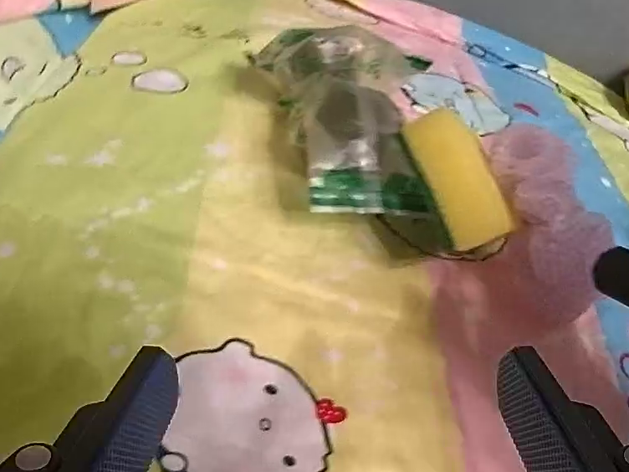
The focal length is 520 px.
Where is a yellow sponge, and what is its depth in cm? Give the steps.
Position in the image: (444, 147)
Endpoints: (428, 113), (488, 241)
Apparent span = sqrt((488 - 428)**2 + (241 - 113)**2) = 141 px
Physical span ~ 6.4 cm
Depth = focal length * physical span / apparent span = 520 * 6.4 / 141 = 23.6 cm
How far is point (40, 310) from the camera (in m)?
0.180
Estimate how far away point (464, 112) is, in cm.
42.3
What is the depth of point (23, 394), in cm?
15.5
